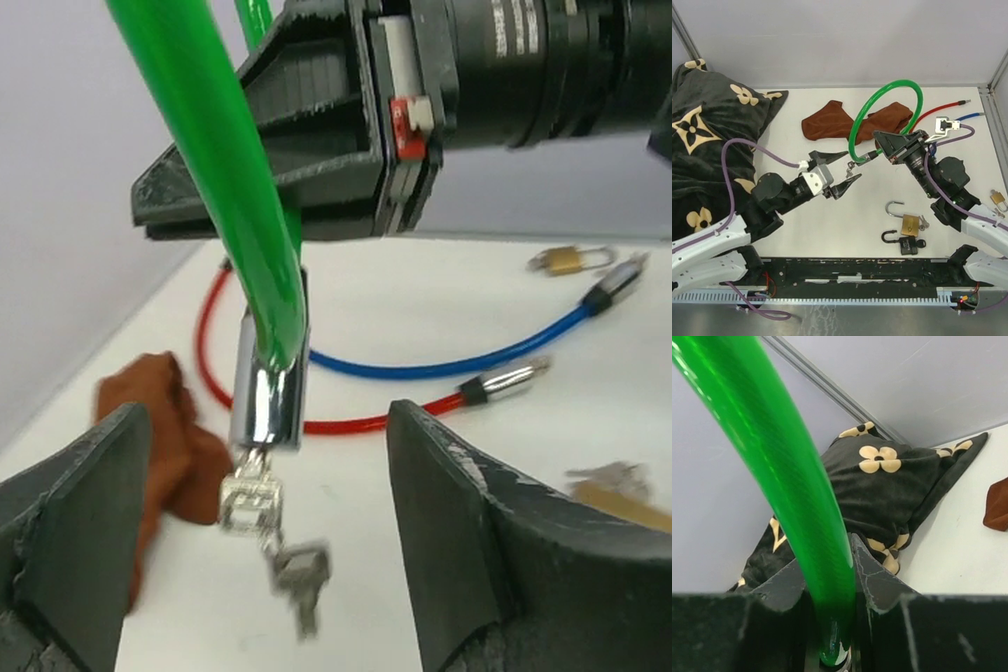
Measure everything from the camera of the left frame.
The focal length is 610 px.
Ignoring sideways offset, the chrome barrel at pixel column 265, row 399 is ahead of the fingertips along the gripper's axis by 1.6 cm.
